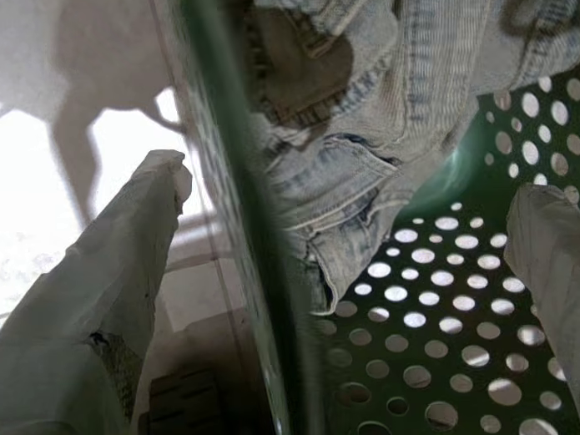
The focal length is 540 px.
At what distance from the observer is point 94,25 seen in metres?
0.396

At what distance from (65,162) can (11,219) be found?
6.0 centimetres

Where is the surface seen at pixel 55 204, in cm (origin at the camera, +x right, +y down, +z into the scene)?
(-18.3, -1.0, 42.5)

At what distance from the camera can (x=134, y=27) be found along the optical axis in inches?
15.96

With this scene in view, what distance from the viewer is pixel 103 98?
413 mm

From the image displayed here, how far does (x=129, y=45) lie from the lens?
0.408 meters

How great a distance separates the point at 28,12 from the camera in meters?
0.381

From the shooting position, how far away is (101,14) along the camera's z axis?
1.298ft

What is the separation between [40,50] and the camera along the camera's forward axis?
390 mm

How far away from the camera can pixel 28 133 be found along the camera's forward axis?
1.323 ft

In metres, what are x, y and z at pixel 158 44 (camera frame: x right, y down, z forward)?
(-0.100, -0.132, 0.415)

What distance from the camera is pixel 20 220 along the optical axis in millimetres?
420

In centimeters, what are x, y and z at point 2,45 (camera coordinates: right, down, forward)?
(-20.2, -12.1, 38.1)
